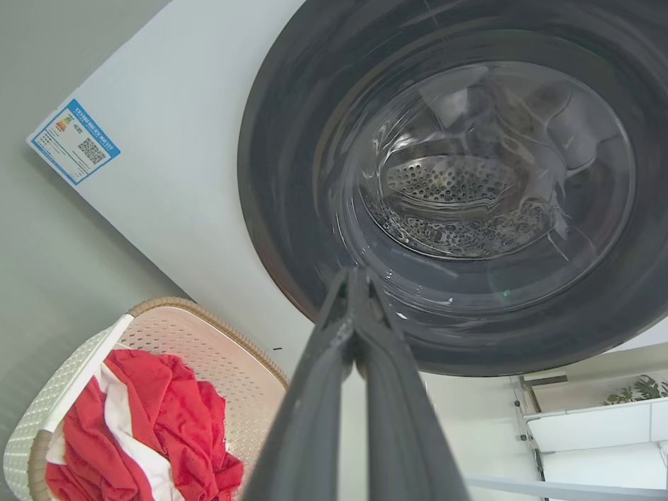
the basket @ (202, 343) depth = 503 mm
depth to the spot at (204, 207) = 466 mm
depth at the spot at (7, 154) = 424 mm
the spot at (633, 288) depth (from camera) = 361 mm
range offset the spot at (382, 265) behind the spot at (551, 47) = 186 mm
